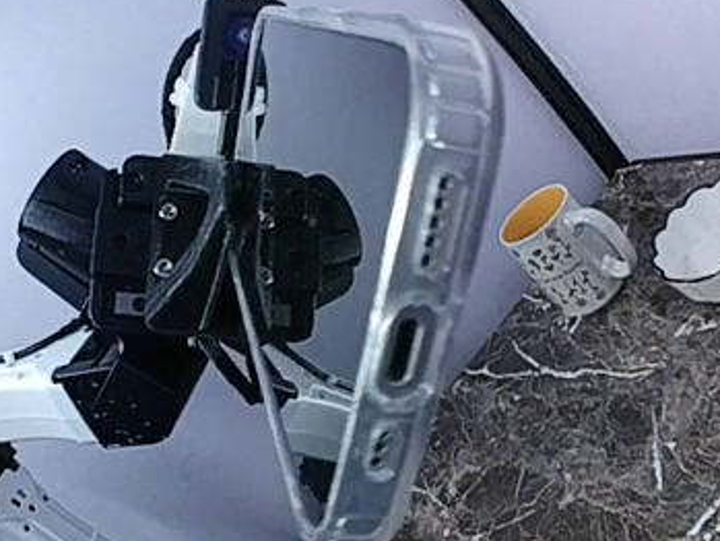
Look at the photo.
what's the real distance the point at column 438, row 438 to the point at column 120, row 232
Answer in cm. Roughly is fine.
57 centimetres.
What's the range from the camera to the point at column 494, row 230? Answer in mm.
901 millimetres.
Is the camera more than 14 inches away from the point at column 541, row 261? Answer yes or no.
Yes.
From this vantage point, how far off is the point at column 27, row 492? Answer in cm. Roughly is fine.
51 centimetres.
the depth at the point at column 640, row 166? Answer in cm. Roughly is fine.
86 centimetres.
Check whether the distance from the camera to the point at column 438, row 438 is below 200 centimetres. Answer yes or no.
Yes.
